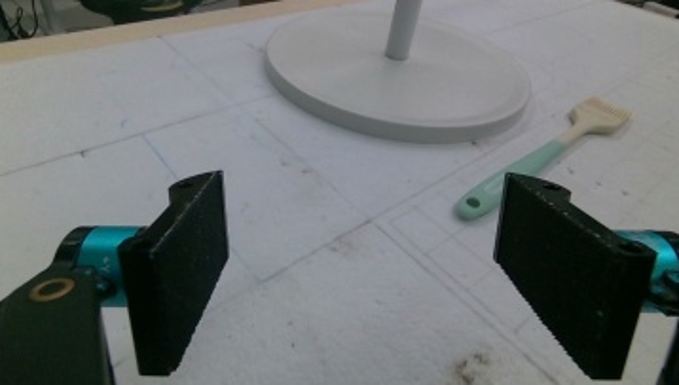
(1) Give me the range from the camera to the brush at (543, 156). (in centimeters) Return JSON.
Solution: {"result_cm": 25.9}
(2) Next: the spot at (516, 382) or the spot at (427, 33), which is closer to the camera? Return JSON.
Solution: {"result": "spot at (516, 382)"}
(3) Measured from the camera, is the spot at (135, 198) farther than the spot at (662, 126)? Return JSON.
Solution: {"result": false}
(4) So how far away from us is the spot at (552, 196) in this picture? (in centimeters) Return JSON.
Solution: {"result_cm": 9.1}
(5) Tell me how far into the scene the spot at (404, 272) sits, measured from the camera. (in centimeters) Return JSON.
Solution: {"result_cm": 18.6}
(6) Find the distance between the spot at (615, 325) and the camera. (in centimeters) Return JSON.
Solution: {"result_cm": 7.2}
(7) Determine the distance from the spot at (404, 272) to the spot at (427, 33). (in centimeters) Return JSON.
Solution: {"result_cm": 26.9}
